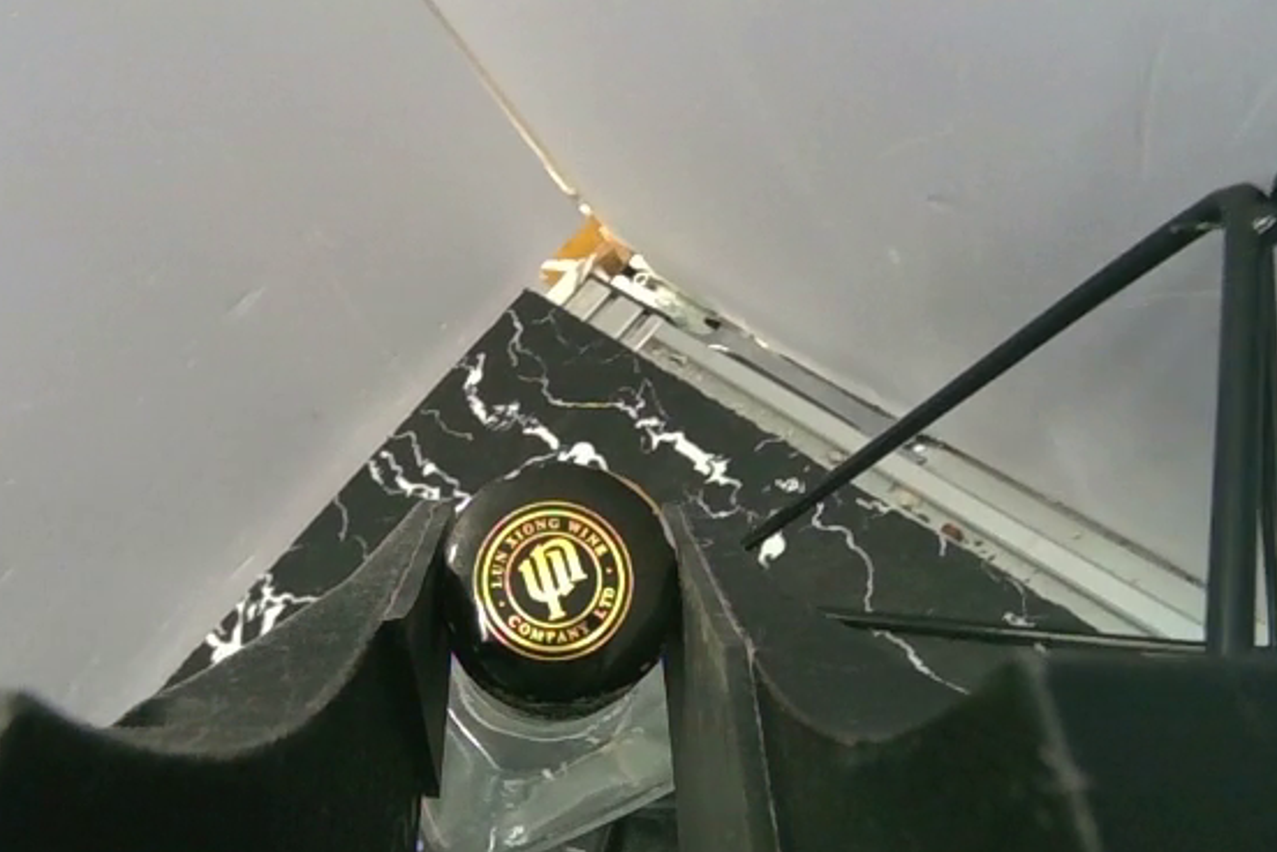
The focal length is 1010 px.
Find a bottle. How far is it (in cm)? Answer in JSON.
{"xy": [558, 549], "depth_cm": 11.9}
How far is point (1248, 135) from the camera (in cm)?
16.4
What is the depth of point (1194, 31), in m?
0.16
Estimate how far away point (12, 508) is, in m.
0.47
